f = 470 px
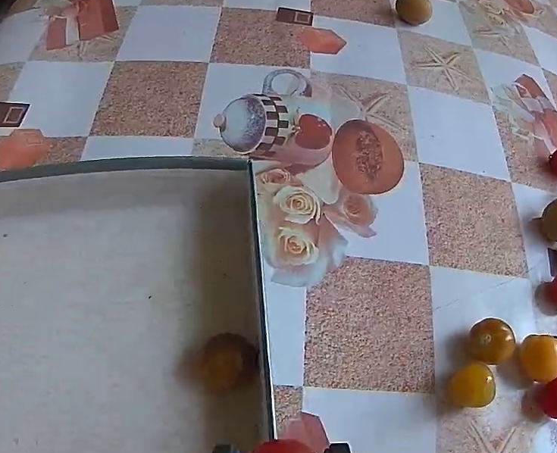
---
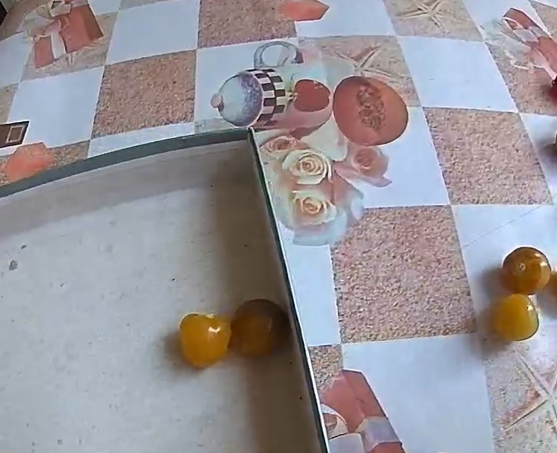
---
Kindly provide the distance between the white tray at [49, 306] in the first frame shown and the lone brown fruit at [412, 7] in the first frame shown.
Just about 31.2cm.
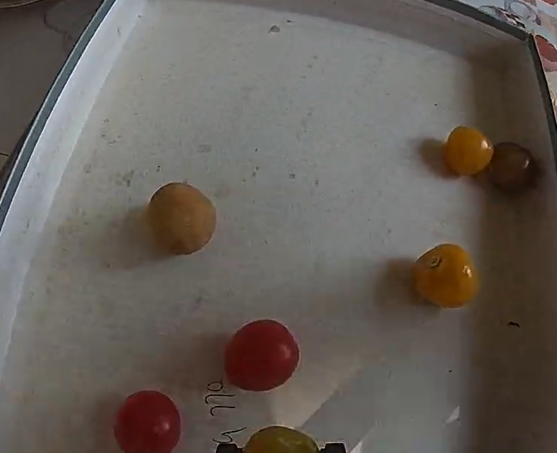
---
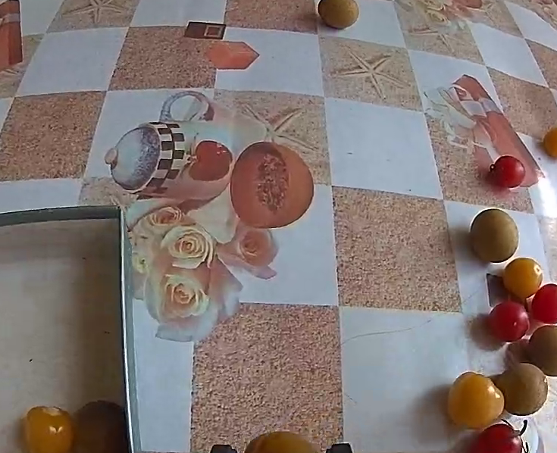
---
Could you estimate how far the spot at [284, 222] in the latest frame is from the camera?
It's roughly 22.7cm from the lens.
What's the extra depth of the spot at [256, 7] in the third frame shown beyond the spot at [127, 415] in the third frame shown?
Something like 11.2cm.
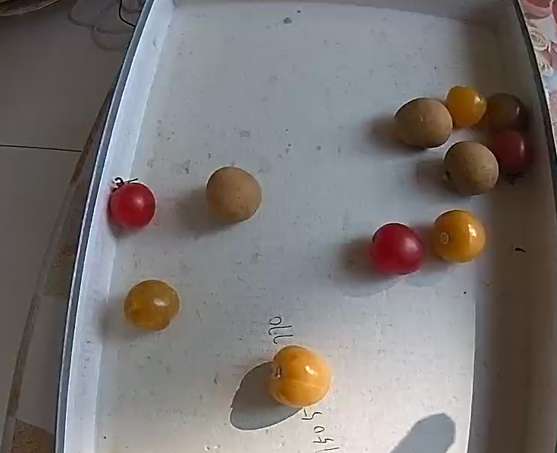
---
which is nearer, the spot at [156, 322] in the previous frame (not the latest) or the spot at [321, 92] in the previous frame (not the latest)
the spot at [156, 322] in the previous frame (not the latest)
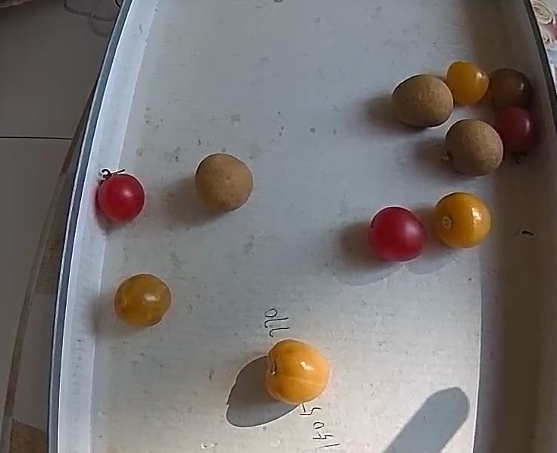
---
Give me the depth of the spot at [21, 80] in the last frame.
The depth is 102.4cm.
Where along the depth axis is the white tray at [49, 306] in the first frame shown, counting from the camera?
I'd say 19.7cm.
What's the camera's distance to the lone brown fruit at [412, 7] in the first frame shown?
Somewhere near 31.8cm.
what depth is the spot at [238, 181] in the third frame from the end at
23.6cm.
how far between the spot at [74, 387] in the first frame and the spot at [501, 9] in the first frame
Looks like 44.8cm.
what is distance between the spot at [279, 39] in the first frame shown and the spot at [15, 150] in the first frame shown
They're about 18.2cm apart.
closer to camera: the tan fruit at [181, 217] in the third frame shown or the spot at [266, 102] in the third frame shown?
The tan fruit at [181, 217] in the third frame shown is the nearer one.
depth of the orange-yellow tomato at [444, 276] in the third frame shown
Approximately 15.8cm.
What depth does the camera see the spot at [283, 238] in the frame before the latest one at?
Approximately 21.5cm.
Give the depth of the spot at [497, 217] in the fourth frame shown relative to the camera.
It's 22.1cm away.
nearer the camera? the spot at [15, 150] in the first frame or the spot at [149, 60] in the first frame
It's the spot at [15, 150] in the first frame.
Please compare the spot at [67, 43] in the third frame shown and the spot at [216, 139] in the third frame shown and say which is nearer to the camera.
That's the spot at [216, 139] in the third frame shown.
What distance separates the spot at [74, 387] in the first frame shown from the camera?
Depth: 18.0cm.
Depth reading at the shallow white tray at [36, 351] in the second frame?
The depth is 19.2cm.
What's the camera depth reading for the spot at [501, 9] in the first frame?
37.1cm, roughly.
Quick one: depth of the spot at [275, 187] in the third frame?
Somewhere near 18.7cm.
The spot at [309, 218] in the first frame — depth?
Maybe 23.8cm.
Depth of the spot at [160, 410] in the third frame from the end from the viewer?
The spot at [160, 410] in the third frame from the end sits about 17.5cm away.
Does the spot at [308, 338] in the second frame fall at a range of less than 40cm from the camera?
Yes
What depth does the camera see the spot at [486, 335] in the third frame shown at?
It's roughly 17.0cm from the lens.
